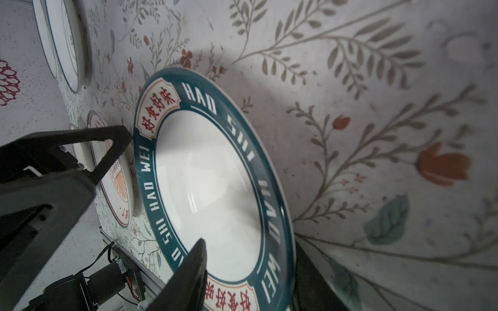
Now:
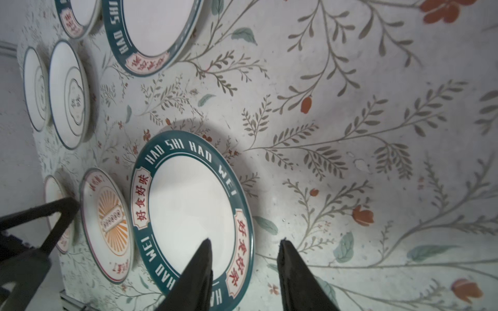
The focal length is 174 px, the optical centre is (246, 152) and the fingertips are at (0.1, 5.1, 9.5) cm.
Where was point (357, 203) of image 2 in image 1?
[433, 140]
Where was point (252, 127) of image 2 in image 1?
[244, 16]
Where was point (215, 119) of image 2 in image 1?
[195, 19]
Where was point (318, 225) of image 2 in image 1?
[342, 181]
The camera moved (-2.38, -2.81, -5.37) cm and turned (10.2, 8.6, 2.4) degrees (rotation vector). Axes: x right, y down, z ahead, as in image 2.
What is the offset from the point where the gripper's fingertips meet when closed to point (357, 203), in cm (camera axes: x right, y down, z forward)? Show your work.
Match in image 1: (433, 140)
Lens distortion: small, but non-square pixels can throw off triangulation
Estimated depth: about 12.0 cm
Right of the camera: about 7.6 cm
Down from the camera: about 3.3 cm
From the fingertips = (right, down, depth) - fingertips = (7.6, 3.3, 12.0) - (0.1, 5.1, 9.5) = (7.5, -1.8, 2.5) cm
Between the fingers? no
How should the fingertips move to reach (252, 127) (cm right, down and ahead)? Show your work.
Match in image 1: (244, 16)
Lens distortion: small
Corrected for the turn = (244, 16) rotated by (-10.2, -8.6, -2.4) degrees = (215, 59)
Shift in y = 59 - 127 = -68 px
Pixels from centre = 59 - 152 = -93 px
Depth = (focal length * move down - pixels from centre * move ahead) / shift = (174 * (-2.81) - (-93) * (-5.37)) / (-68) = (-488.94 - 499.41) / (-68) = -988.35 / (-68) = 14.5 cm
Right of the camera = (x - centre x) * depth / focal length = (252 - 246) * 14.5 / 174 = 0.5 cm
Down from the camera = (y - centre y) * depth / focal length = (127 - 152) * 14.5 / 174 = -2.1 cm
From the fingertips = (right, down, depth) - fingertips = (0.5, -2.1, 14.5) - (0.1, 5.1, 9.5) = (0.4, -7.2, 5.0) cm
Between the fingers? no
